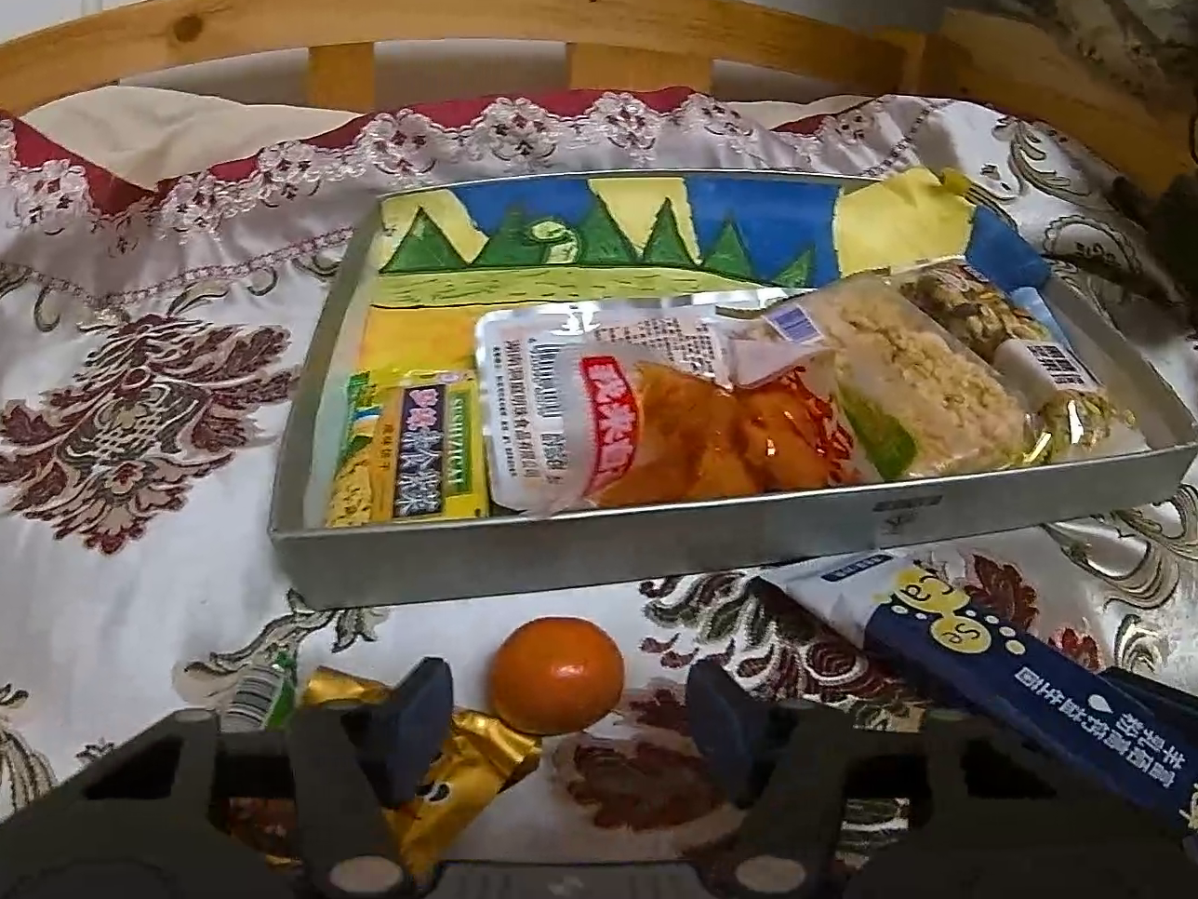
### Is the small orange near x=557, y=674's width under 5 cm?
yep

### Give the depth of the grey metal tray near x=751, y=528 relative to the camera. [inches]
I'd say 7.4 in.

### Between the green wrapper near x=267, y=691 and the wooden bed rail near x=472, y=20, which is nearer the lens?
The green wrapper, by the look of it.

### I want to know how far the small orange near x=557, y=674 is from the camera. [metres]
Approximately 0.160 m.

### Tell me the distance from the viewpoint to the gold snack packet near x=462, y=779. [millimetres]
Estimated at 153 mm.

